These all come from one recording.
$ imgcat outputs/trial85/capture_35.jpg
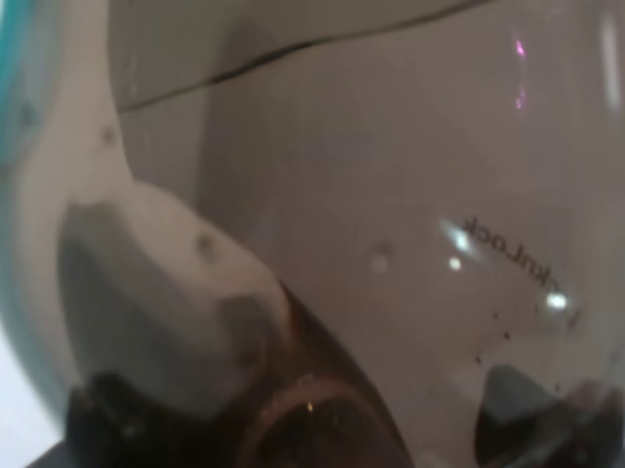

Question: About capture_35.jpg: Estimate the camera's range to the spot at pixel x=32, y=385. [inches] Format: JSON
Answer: {"estimate_in": 8.6}

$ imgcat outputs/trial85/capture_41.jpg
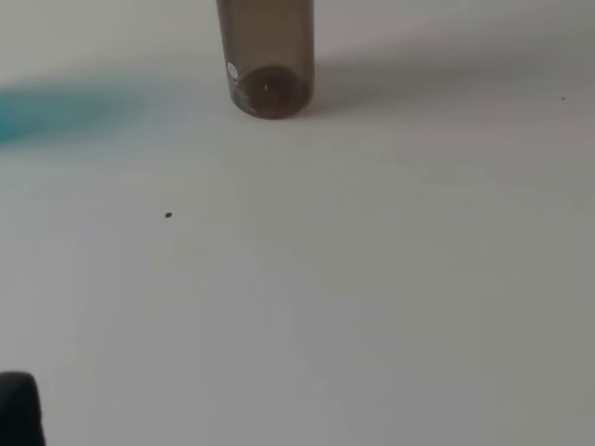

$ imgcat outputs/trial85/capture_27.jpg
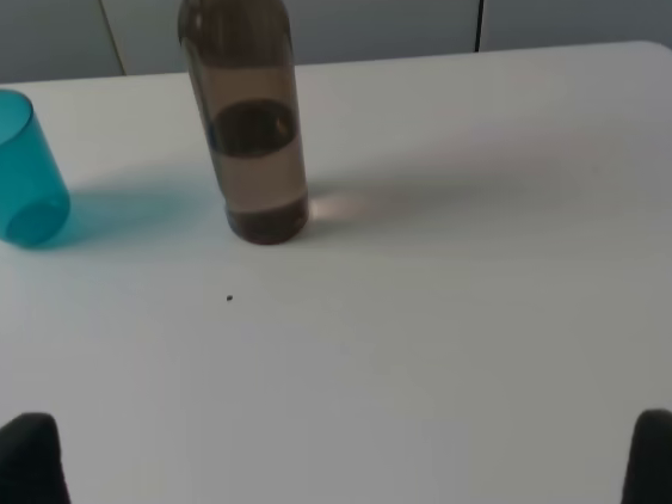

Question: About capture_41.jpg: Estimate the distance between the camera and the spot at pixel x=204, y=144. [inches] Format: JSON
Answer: {"estimate_in": 20.6}

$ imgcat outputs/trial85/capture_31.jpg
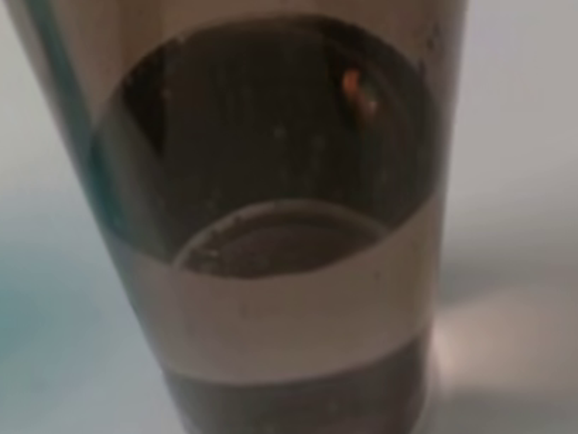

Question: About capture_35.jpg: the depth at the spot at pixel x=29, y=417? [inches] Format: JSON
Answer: {"estimate_in": 8.5}

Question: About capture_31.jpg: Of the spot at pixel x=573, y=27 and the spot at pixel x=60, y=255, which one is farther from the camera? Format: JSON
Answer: {"estimate": "spot at pixel x=573, y=27"}

